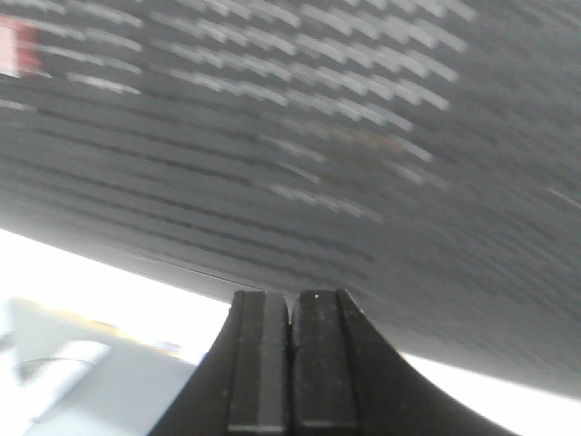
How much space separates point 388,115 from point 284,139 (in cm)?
6.7

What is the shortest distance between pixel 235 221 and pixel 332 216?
73mm

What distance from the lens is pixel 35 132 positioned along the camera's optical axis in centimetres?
34.5

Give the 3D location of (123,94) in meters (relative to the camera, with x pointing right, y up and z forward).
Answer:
(-0.115, 0.076, 0.312)

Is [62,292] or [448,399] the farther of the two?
[62,292]

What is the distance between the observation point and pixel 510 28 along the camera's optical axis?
23.6 centimetres

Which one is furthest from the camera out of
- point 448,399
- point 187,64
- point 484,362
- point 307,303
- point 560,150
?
point 484,362

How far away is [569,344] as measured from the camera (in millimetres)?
301

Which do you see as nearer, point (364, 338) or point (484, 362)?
point (364, 338)

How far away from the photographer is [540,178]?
0.858 feet

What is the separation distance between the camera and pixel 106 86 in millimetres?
313

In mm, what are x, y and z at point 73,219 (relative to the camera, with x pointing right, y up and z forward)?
(-177, -13, 370)

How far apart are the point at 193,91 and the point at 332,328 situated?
0.783 ft

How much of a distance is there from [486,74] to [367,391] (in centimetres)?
22.3

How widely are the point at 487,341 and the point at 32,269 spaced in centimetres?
38.1

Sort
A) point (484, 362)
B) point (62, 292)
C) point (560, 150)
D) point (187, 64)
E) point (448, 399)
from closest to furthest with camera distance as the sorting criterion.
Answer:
point (448, 399)
point (560, 150)
point (187, 64)
point (484, 362)
point (62, 292)

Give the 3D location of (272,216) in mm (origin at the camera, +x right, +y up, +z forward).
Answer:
(-12, -9, 319)

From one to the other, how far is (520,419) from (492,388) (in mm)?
24

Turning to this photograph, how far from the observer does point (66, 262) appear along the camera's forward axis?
39.1 cm

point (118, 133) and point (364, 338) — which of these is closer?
point (364, 338)

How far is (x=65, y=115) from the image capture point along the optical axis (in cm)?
33.2

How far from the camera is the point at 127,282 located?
0.380 metres

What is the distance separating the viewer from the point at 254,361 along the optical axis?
8.1cm
